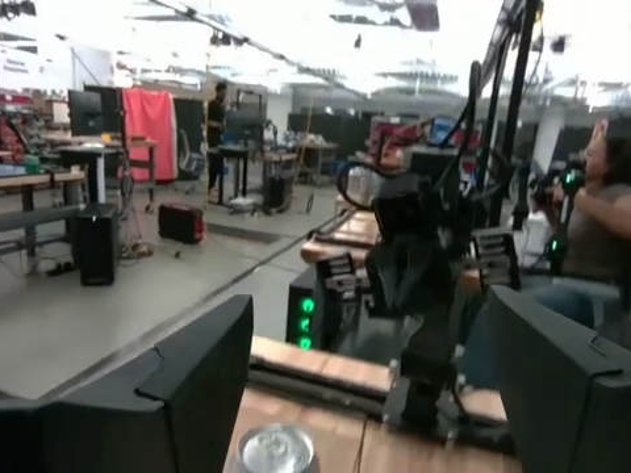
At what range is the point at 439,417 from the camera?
72.8cm

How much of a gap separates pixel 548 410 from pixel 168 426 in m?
0.065

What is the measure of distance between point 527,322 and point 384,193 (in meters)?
0.338

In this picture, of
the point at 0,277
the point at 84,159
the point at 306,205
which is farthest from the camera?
the point at 306,205

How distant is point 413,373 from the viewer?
71.1 cm

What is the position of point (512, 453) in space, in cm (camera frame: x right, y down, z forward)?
(31.9, 35.3, 68.3)

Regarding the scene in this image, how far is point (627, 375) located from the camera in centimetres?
6.2

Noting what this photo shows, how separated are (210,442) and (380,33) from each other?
5808mm

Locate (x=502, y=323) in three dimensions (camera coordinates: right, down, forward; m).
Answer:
(0.040, 0.019, 0.091)

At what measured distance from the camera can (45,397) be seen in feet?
6.300

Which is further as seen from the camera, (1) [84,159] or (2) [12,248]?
(1) [84,159]

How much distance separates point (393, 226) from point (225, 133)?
5.719 metres

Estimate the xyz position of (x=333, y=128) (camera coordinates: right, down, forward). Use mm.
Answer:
(239, -1462, 5758)

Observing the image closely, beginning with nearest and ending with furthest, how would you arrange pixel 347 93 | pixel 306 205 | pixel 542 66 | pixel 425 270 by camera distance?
1. pixel 425 270
2. pixel 542 66
3. pixel 347 93
4. pixel 306 205

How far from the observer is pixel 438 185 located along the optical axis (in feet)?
1.428

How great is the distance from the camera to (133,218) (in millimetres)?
4955

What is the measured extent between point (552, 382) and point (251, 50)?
6027mm

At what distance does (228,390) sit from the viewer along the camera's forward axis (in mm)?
85

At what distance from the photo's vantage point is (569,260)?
69.42 inches

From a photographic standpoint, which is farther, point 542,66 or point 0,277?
point 542,66

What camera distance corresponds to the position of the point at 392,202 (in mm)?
406

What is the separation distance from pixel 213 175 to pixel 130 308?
3225 millimetres

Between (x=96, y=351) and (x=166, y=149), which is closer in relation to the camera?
(x=96, y=351)
